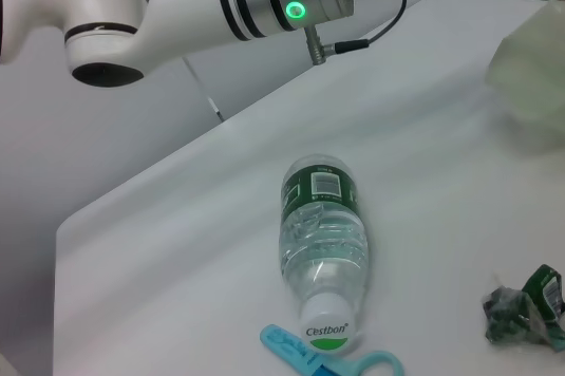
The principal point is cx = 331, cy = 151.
Give the bottle's coordinates in the camera frame, in inches, with axes x right, y down, z forward.
(-0.2, 2.1, 16.0)

